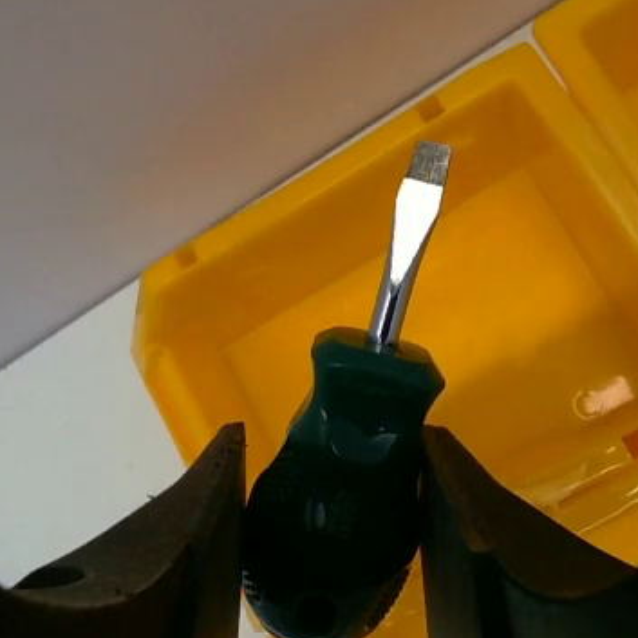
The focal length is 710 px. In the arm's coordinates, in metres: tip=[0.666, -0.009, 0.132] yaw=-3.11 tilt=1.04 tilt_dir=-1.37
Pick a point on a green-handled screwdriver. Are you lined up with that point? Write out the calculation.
Green-handled screwdriver: at (329, 537)
Where the gripper would land if lowered vertically: (331, 445)
Offset right in the image ≈ 0.006 m
Offset up in the image ≈ -0.016 m
Image right, in the arm's axes = (cos(yaw), sin(yaw)) = (cos(-3.11), sin(-3.11)) = (-1.000, -0.032)
Image up, in the arm's axes = (-sin(yaw), cos(yaw)) = (0.032, -1.000)
Move = offset right × image right + offset up × image up = 0.006 × (-1.000, -0.032) + (-0.016) × (0.032, -1.000) = (-0.007, 0.016) m
Goal = tip + move = (0.666, -0.009) + (-0.007, 0.016) = (0.659, 0.007) m
Distance to move = √((-0.007)² + 0.016²) = 0.017 m
Lined up (within 0.02 m)? 0.017 < 0.02, so yes
